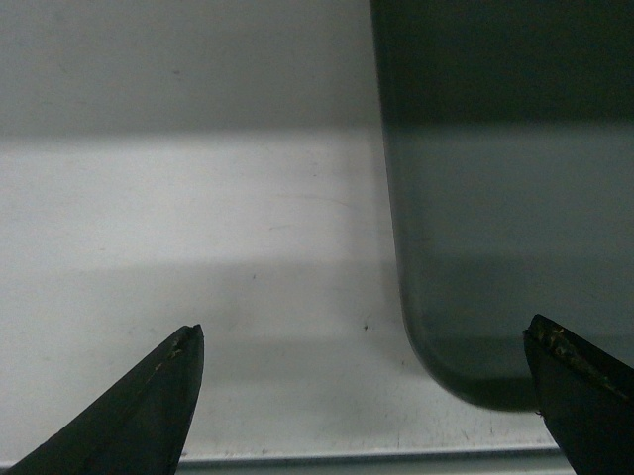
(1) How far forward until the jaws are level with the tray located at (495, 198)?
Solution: 0.057 meters
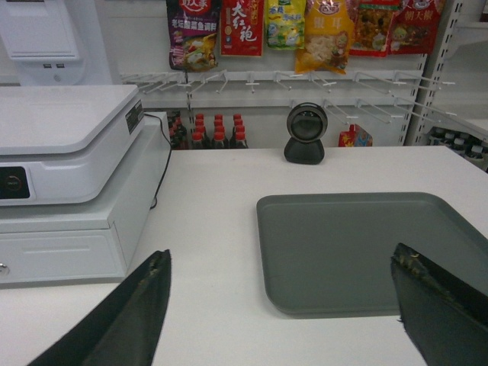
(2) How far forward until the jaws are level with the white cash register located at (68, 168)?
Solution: 0.222 meters
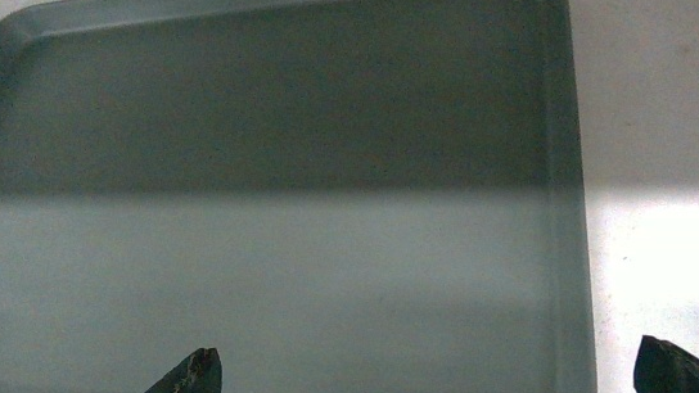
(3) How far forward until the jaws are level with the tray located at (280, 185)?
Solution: 0.130 meters
